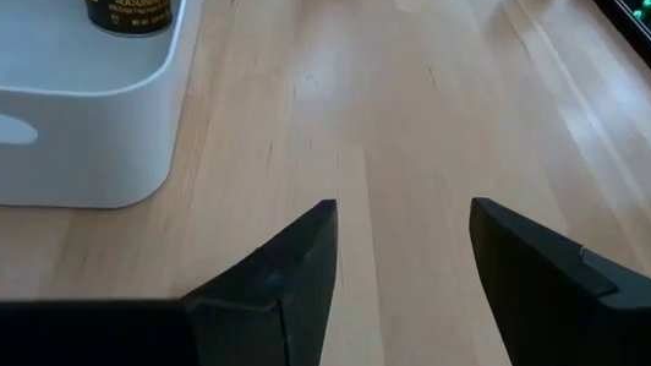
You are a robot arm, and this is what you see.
Q: what sideways move puts the gripper in line with the white rectangular tray at (77, 129)? Reply in plain English.
A: Compared with the fingertips, the white rectangular tray at (77, 129) sits off to the side by 10.9 centimeters left.
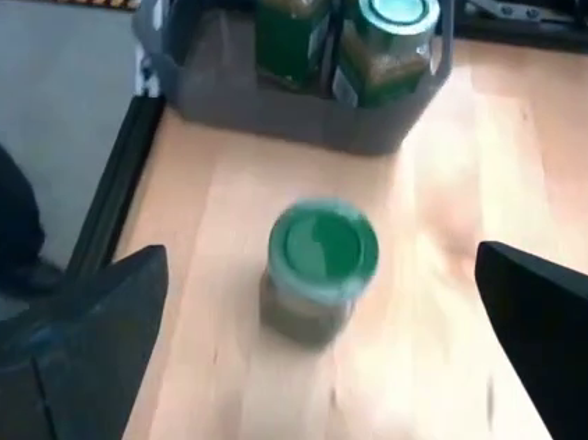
Q: what sideways move puts the gripper in line with the small green-capped spice jar at (383, 57)? Reply in plain English.
A: Compared with the fingertips, the small green-capped spice jar at (383, 57) sits off to the side by 5.1 centimeters right.
